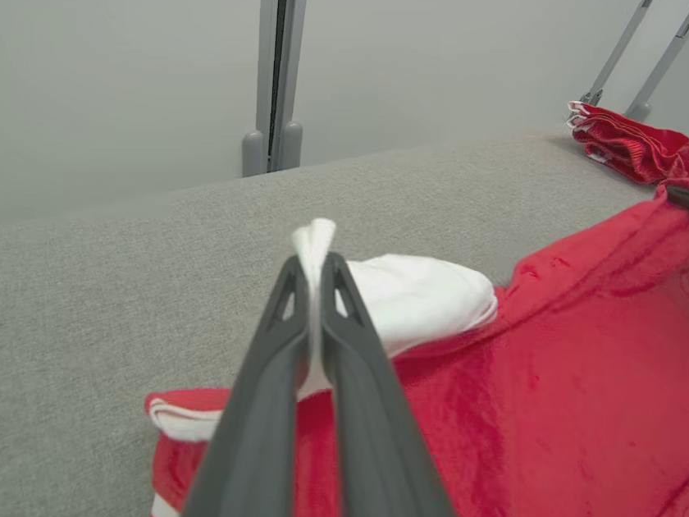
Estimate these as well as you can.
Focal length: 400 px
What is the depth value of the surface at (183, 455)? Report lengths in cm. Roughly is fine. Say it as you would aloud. nineteen centimetres
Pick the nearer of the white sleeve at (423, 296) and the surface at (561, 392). the white sleeve at (423, 296)
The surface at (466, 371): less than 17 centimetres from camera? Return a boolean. false
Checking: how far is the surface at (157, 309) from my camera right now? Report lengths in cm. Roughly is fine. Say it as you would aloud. twenty-six centimetres
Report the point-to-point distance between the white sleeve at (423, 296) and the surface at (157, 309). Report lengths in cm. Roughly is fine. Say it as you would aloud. nineteen centimetres
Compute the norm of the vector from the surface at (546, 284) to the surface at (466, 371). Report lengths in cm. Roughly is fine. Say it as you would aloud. nine centimetres
